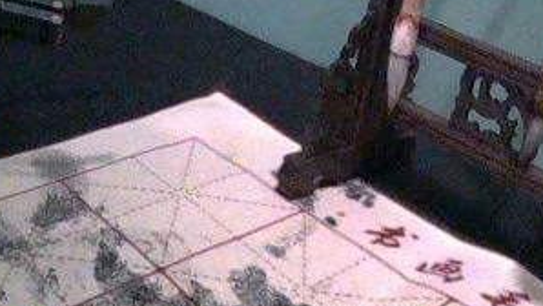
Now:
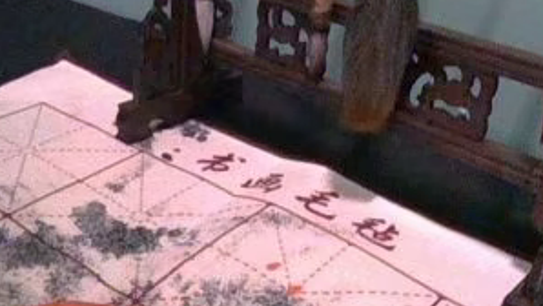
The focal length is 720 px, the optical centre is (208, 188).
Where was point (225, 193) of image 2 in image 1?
[397, 276]
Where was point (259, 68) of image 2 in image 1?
[452, 139]
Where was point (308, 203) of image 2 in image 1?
[496, 304]
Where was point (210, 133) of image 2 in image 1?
[377, 199]
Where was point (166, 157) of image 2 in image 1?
[330, 221]
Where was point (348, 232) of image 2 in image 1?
out of view
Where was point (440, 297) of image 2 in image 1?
out of view
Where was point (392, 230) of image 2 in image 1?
out of view
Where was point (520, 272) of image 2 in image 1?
out of view
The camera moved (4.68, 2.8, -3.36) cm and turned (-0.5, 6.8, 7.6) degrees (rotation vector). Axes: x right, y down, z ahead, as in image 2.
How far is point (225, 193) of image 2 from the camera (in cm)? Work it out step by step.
Same point in image 1: (397, 276)
Lens distortion: small
Corrected for the turn = (397, 276) rotated by (0.5, -6.8, -7.6) degrees = (317, 248)
Disparity in x = 317 − 225 = 92 px
Pixels from centre = 317 − 208 = 109 px
Depth = (focal length × move right − pixels from centre × move ahead) / disparity = (720 × 4.68 − 109 × (-3.36)) / 92 = (3369.6 − (-366.24)) / 92 = 3735.84 / 92 = 40.6 cm
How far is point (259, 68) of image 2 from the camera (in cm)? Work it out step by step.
Same point in image 1: (452, 139)
Lens distortion: small
Corrected for the turn = (452, 139) rotated by (0.5, -6.8, -7.6) degrees = (352, 109)
Disparity in x = 352 − 259 = 93 px
Pixels from centre = 352 − 208 = 144 px
Depth = (focal length × move right − pixels from centre × move ahead) / disparity = (720 × 4.68 − 144 × (-3.36)) / 93 = (3369.6 − (-483.84)) / 93 = 3853.44 / 93 = 41.4 cm
